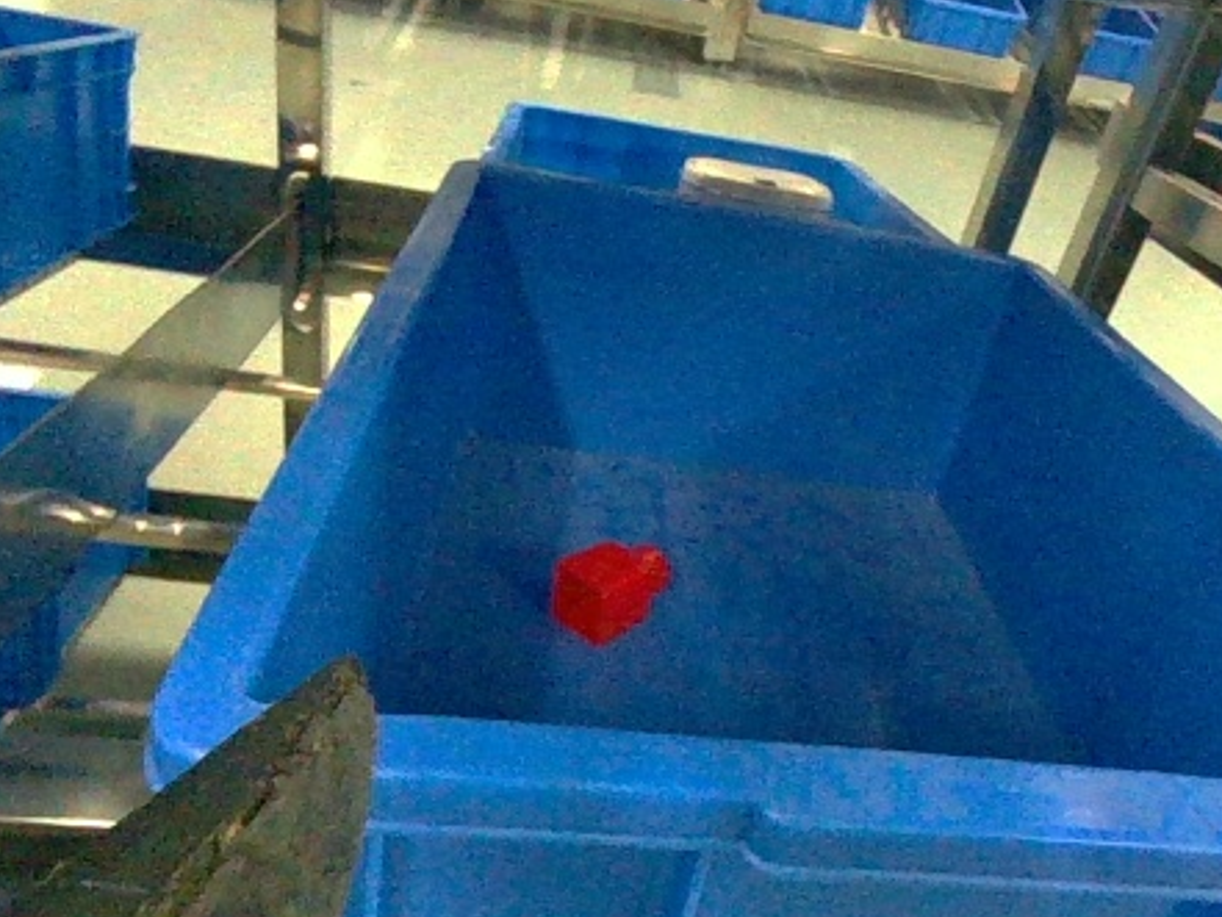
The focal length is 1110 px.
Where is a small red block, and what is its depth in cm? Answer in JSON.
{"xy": [613, 588], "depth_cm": 52.2}
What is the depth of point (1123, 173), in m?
1.014
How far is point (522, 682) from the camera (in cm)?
50.7
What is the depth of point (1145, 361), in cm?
55.0
